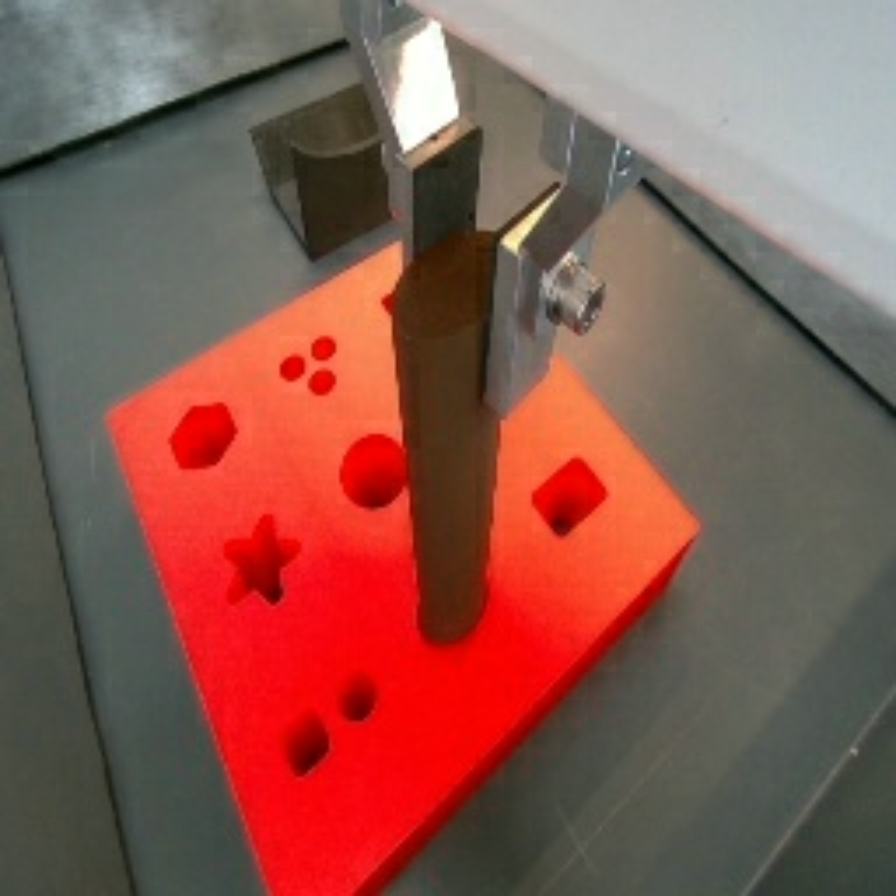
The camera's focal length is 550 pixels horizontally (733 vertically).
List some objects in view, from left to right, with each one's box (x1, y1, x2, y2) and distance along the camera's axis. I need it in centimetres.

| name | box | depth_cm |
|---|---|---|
| red shape sorting block | [108, 248, 696, 896] | 28.3 |
| dark brown block | [252, 84, 388, 259] | 39.5 |

